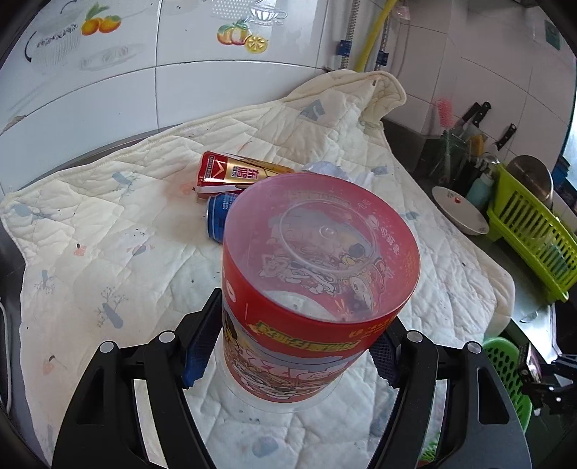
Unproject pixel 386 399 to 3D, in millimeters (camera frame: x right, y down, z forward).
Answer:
(95, 162, 160)

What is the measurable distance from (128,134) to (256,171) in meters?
0.221

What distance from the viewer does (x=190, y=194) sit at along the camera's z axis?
0.331m

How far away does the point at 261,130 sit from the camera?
0.372m

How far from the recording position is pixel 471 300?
0.253 metres

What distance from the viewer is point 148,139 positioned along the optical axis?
25.7cm

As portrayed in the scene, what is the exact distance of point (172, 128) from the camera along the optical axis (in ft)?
0.913

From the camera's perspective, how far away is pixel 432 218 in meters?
0.391

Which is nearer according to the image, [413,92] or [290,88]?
[290,88]

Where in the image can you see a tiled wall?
(107, 89)

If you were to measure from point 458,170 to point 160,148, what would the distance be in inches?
31.69

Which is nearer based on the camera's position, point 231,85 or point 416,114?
point 231,85

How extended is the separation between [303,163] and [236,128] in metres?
0.133

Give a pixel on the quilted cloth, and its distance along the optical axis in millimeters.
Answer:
(107, 253), 235 millimeters

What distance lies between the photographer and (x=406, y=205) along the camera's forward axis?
406 millimetres

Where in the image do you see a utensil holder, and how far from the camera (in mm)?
(449, 154), 538 mm

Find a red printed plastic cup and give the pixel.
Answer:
[318,274]

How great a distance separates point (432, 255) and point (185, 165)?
1.421 ft

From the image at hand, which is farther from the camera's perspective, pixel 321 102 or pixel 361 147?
pixel 361 147

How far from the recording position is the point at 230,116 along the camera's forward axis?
1.085 ft

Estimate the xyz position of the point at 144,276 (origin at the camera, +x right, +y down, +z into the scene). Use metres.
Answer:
(-0.173, 0.050, 0.226)
